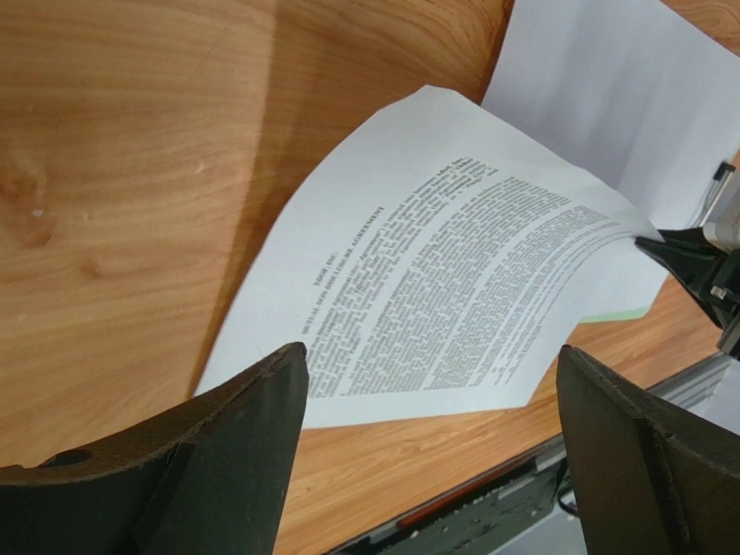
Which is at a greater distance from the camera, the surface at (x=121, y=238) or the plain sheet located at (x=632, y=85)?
the plain sheet located at (x=632, y=85)
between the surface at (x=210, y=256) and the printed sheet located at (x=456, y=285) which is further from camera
the printed sheet located at (x=456, y=285)
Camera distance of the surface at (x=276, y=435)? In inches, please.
~4.7 inches
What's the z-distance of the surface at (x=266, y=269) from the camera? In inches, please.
~9.6 inches
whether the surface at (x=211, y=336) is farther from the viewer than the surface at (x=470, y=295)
no
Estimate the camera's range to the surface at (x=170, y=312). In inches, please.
~9.1 inches
